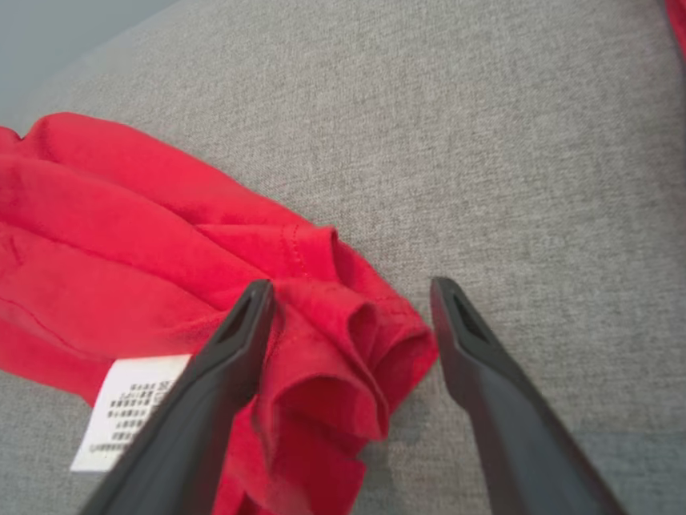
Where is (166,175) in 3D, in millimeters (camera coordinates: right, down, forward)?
(-77, -36, 172)

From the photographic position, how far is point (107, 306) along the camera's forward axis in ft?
0.44

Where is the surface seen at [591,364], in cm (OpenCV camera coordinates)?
(6.2, 2.7, 9.8)

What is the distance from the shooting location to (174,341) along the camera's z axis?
0.12 meters

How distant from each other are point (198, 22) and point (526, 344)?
0.895 feet

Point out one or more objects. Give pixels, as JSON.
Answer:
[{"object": "garment", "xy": [345, 348]}, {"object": "white label", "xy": [125, 407]}]

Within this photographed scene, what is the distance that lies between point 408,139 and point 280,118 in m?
0.06

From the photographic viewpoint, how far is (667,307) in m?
0.10

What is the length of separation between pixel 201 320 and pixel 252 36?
0.543 ft

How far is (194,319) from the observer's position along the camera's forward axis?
0.13 metres

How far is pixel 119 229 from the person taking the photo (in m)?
0.16

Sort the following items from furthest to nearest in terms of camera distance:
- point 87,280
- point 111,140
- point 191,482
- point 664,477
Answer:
point 111,140, point 87,280, point 664,477, point 191,482

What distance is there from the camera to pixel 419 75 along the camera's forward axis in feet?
0.49

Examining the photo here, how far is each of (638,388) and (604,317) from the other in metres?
0.02

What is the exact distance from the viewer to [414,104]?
0.15 m

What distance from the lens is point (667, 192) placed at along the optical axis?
103mm

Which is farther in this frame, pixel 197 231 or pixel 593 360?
pixel 197 231

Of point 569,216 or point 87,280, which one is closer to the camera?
point 569,216
